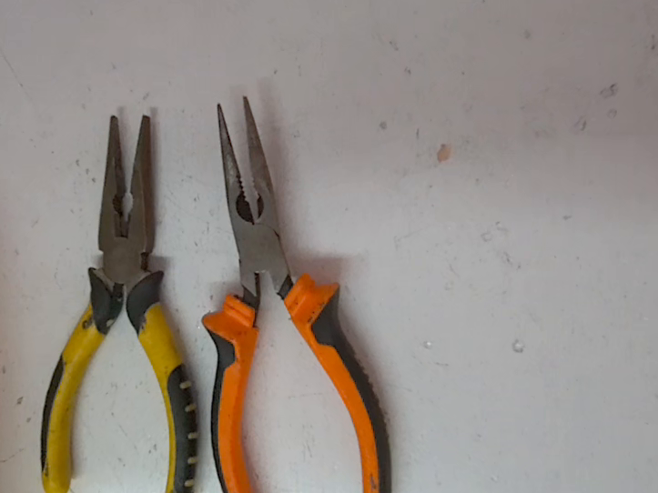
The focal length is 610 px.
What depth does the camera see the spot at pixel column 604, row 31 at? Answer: Around 0.25 m.
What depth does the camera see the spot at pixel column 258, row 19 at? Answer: Around 0.27 m.
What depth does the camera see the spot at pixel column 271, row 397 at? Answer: Around 0.26 m.
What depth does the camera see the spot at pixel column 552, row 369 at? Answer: Around 0.25 m.
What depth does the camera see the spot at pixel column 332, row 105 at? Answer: Around 0.26 m.
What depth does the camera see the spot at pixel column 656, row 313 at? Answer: Around 0.25 m.
